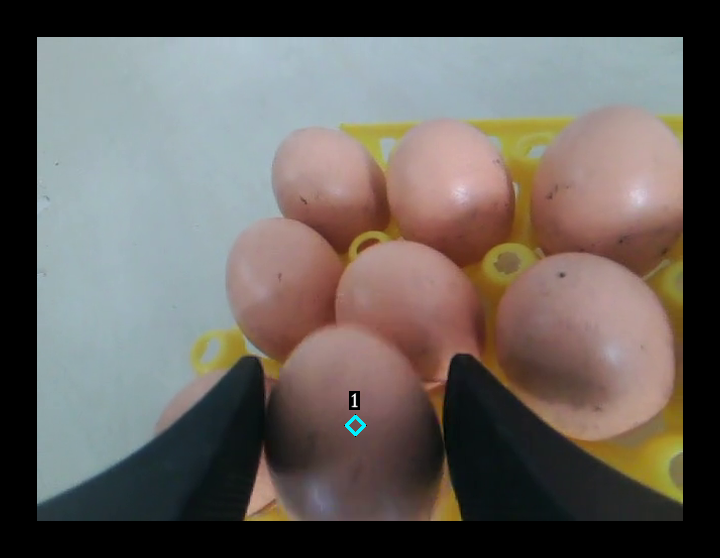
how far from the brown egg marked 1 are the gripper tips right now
0.020 m
